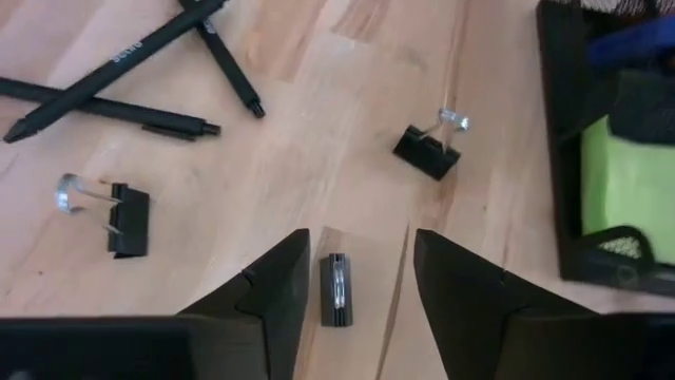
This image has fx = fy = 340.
If the screen darkens row by row starting at the top, which of the binder clips at pixel (424, 151) or the pens at pixel (115, 74) goes dark first?
Answer:
The pens
If a card slides sideways across the lens and the binder clips at pixel (424, 151) is still visible after the pens at pixel (115, 74) is hidden, which side did the card come from, left or right?
Answer:
Left
Which side of the frame, left or right, would you cut away to lose the pens at pixel (115, 74) while keeping the binder clips at pixel (424, 151)?
Answer:
Left
